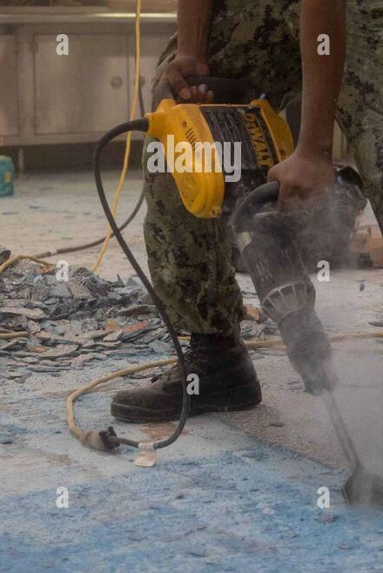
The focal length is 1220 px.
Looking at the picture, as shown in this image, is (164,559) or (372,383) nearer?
(164,559)

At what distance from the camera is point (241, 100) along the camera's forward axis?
235cm

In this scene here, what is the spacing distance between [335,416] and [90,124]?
6.11m

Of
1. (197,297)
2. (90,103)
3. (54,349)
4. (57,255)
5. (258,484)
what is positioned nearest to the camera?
(258,484)

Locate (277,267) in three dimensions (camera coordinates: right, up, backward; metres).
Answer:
(0.14, 0.03, -1.99)

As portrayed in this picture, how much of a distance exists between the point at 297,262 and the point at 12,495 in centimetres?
61

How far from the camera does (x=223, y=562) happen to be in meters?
1.76

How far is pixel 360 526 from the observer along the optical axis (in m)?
1.89

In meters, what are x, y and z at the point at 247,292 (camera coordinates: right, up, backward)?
(0.18, -0.02, -3.96)

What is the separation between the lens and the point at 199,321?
2498 millimetres

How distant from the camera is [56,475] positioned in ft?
7.11

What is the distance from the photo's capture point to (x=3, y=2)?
784 centimetres

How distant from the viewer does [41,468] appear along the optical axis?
7.23 ft

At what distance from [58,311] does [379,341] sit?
894mm

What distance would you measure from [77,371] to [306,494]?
104 centimetres

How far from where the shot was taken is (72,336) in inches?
127

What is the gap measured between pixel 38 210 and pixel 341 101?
408 cm

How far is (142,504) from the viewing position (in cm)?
201

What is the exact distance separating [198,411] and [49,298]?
43.3 inches

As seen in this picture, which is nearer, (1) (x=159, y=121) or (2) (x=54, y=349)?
(1) (x=159, y=121)

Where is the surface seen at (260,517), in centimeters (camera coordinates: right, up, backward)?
(11, -36, -193)

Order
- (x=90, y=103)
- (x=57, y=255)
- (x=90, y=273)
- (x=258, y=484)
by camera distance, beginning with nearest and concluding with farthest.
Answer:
1. (x=258, y=484)
2. (x=90, y=273)
3. (x=57, y=255)
4. (x=90, y=103)
